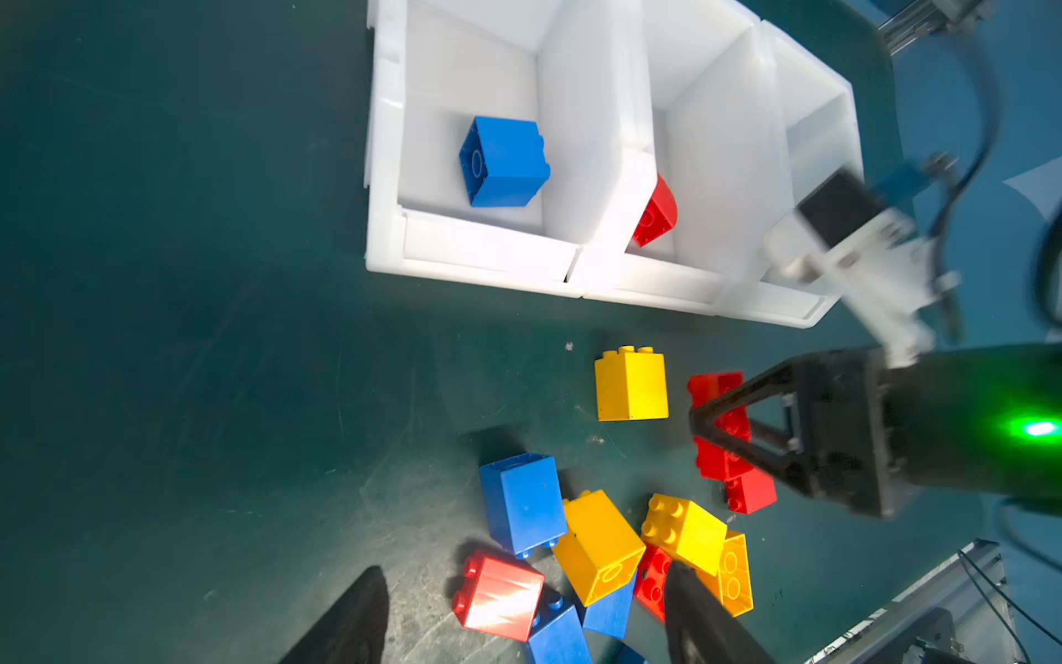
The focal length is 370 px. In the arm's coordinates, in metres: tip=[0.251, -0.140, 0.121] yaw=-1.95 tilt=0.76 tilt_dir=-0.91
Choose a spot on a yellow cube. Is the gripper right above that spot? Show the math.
Yellow cube: pixel (680, 527)
Spot straight below the gripper: (428, 494)
Gap right in the picture ≈ 0.151 m
Gap up in the picture ≈ -0.027 m
Picture right, in the arm's axes = (cos(yaw), sin(yaw)) = (cos(-1.95), sin(-1.95)) = (-0.370, -0.929)
Picture up, in the arm's axes = (-sin(yaw), cos(yaw)) = (0.929, -0.370)
Move = gap right × picture right + gap up × picture up = 0.151 × (-0.370, -0.929) + (-0.027) × (0.929, -0.370) = (-0.081, -0.130) m
Goal = tip + move = (0.251, -0.140) + (-0.081, -0.130) = (0.170, -0.270) m
Distance to move = √((-0.081)² + (-0.130)²) = 0.153 m
Lined up (within 0.02 m)? 0.153 ≥ 0.02, so no
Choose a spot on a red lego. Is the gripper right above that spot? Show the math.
Red lego: pixel (495, 602)
Spot straight below the gripper: (428, 494)
Gap right in the picture ≈ 0.033 m
Gap up in the picture ≈ -0.050 m
Picture right, in the arm's axes = (cos(yaw), sin(yaw)) = (cos(-1.95), sin(-1.95)) = (-0.370, -0.929)
Picture up, in the arm's axes = (-sin(yaw), cos(yaw)) = (0.929, -0.370)
Move = gap right × picture right + gap up × picture up = 0.033 × (-0.370, -0.929) + (-0.050) × (0.929, -0.370) = (-0.059, -0.012) m
Goal = tip + move = (0.251, -0.140) + (-0.059, -0.012) = (0.192, -0.152) m
Distance to move = √((-0.059)² + (-0.012)²) = 0.060 m
Lined up (within 0.02 m)? 0.060 ≥ 0.02, so no
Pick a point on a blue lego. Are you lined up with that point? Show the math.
Blue lego: pixel (503, 157)
Spot straight below the gripper: (428, 494)
Gap right in the picture ≈ 0.027 m
Gap up in the picture ≈ 0.167 m
Picture right, in the arm's axes = (cos(yaw), sin(yaw)) = (cos(-1.95), sin(-1.95)) = (-0.370, -0.929)
Picture up, in the arm's axes = (-sin(yaw), cos(yaw)) = (0.929, -0.370)
Move = gap right × picture right + gap up × picture up = 0.027 × (-0.370, -0.929) + 0.167 × (0.929, -0.370) = (0.145, -0.087) m
Goal = tip + move = (0.251, -0.140) + (0.145, -0.087) = (0.396, -0.227) m
Distance to move = √(0.145² + (-0.087)²) = 0.169 m
Lined up (within 0.02 m)? 0.169 ≥ 0.02, so no
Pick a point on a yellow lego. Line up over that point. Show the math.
Yellow lego: pixel (628, 374)
Spot straight below the gripper: (428, 494)
Gap right in the picture ≈ 0.111 m
Gap up in the picture ≈ 0.059 m
Picture right, in the arm's axes = (cos(yaw), sin(yaw)) = (cos(-1.95), sin(-1.95)) = (-0.370, -0.929)
Picture up, in the arm's axes = (-sin(yaw), cos(yaw)) = (0.929, -0.370)
Move = gap right × picture right + gap up × picture up = 0.111 × (-0.370, -0.929) + 0.059 × (0.929, -0.370) = (0.014, -0.125) m
Goal = tip + move = (0.251, -0.140) + (0.014, -0.125) = (0.265, -0.265) m
Distance to move = √(0.014² + (-0.125)²) = 0.126 m
Lined up before the move (within 0.02 m)? 0.126 ≥ 0.02, so no
